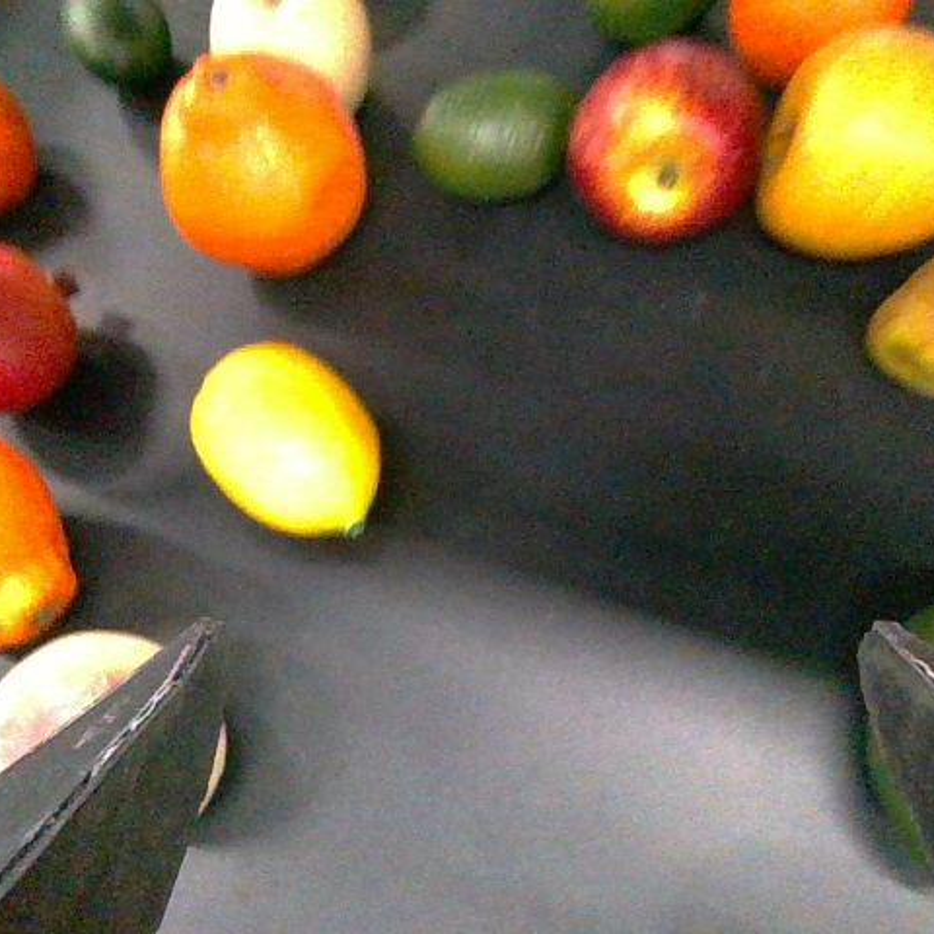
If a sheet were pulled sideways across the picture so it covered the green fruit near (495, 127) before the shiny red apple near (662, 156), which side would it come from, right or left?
left

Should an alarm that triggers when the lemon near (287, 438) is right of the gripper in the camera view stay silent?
yes

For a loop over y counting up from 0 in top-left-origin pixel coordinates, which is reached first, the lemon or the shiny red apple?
the shiny red apple

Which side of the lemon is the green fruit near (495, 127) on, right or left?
right

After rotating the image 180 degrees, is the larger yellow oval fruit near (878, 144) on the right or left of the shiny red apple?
left

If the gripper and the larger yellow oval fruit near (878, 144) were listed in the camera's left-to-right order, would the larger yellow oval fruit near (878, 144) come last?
yes

